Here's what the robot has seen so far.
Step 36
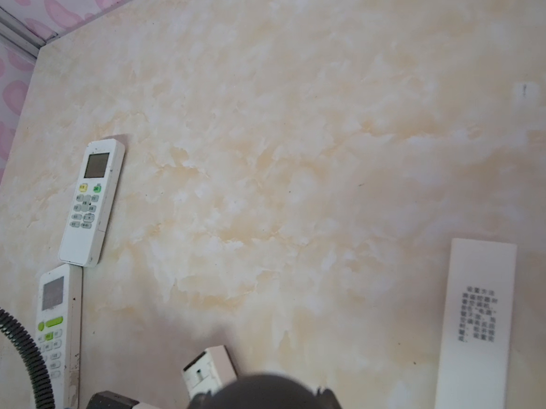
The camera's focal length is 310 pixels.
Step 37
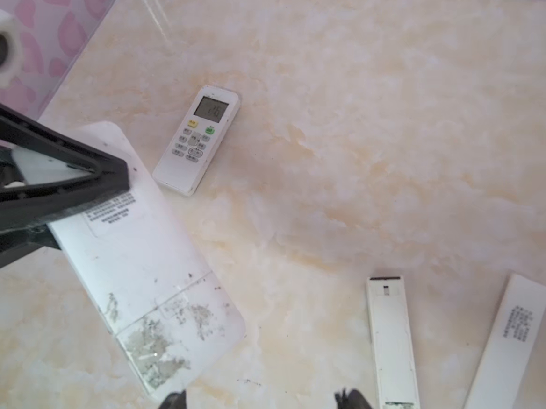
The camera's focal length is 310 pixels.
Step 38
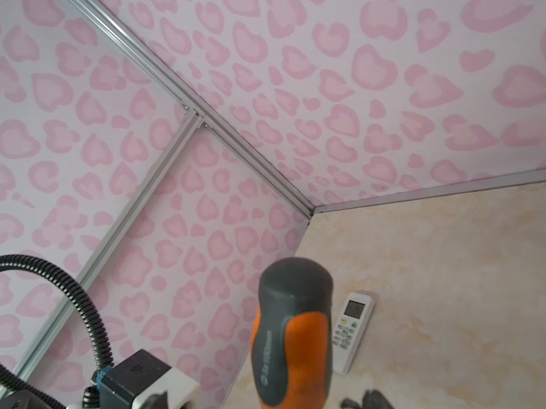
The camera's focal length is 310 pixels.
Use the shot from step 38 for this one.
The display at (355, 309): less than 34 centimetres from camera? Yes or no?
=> No
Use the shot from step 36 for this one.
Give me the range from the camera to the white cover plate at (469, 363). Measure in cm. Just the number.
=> 15.9
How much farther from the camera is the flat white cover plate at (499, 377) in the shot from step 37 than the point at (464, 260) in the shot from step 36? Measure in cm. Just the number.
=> 7.0
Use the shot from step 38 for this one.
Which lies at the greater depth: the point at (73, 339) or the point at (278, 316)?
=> point at (73, 339)
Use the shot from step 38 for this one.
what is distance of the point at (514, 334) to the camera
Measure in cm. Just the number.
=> 37.1
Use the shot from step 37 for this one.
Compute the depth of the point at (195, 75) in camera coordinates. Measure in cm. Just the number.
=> 43.3
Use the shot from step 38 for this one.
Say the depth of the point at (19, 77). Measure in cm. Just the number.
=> 61.2
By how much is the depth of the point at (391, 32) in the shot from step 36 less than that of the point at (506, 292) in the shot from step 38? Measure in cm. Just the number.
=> 16.4
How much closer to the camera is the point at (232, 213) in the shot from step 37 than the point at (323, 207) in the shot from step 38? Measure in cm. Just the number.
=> 53.9
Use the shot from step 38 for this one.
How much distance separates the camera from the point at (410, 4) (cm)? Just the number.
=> 41.5
